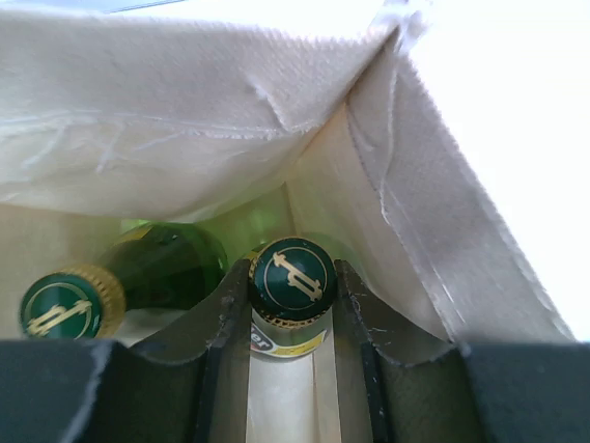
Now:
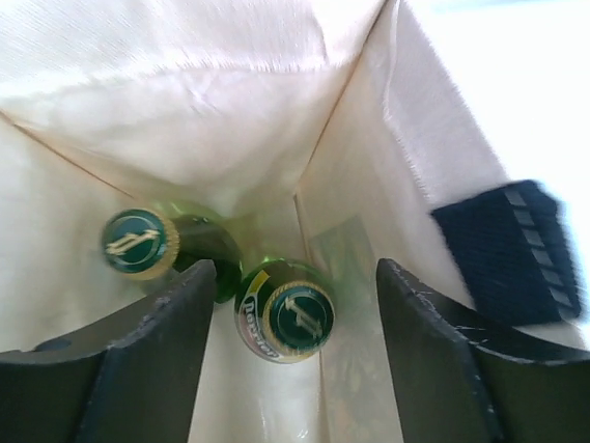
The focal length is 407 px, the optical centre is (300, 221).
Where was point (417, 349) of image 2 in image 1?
on the gripper
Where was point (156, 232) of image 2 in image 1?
[86, 304]
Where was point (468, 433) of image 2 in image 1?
on the gripper
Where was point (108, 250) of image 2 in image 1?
[30, 328]
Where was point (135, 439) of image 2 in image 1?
on the gripper
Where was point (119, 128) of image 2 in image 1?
[14, 184]
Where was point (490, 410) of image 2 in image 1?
on the gripper
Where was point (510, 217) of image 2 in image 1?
moved
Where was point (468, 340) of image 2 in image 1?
on the gripper
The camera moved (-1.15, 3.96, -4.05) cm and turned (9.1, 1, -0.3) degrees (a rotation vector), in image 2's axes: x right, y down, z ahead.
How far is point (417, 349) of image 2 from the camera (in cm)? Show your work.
Same point in image 1: it moves with the camera, so can't triangulate
Depth by eye ≈ 10.1 cm
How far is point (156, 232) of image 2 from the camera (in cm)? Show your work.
Same point in image 1: (86, 304)
Lens distortion: small
Corrected for the turn = (86, 304) rotated by (-9.1, -1, 0.3) degrees = (66, 374)
Parallax in y = 374 - 232 = 142 px
Pixels from centre = 374 - 221 = 153 px
Depth = (focal length · move down - pixels from centre · move ahead) / parallax = (407 · 3.96 - 153 · (-4.05)) / 142 = (1611.72 - (-619.65)) / 142 = 2231.37 / 142 = 15.7 cm
